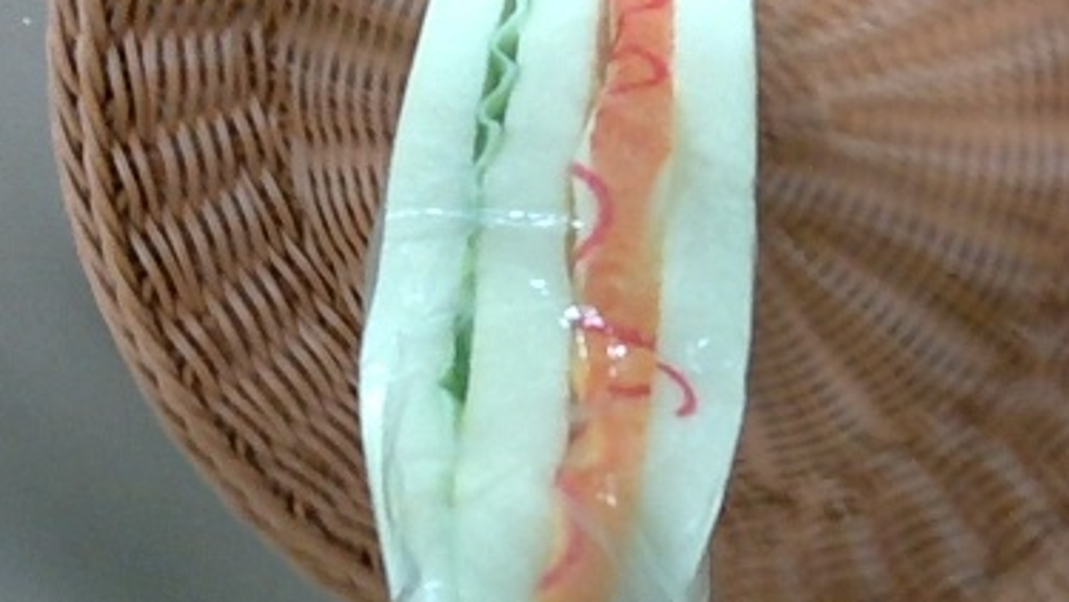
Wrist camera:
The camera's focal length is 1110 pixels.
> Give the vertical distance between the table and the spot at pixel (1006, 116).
Its height is 1.6 centimeters.
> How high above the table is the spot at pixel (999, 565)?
It's 5.0 centimeters up.
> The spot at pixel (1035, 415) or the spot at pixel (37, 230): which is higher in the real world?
It's the spot at pixel (1035, 415).
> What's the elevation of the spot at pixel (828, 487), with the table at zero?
Its height is 1.6 centimeters.
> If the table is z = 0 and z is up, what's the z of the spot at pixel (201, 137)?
Its height is 3.0 centimeters.
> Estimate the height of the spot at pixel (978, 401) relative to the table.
Its height is 1.6 centimeters.
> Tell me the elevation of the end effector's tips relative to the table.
I'd estimate 15.7 centimeters.
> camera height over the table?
The camera is at 29.6 centimeters.
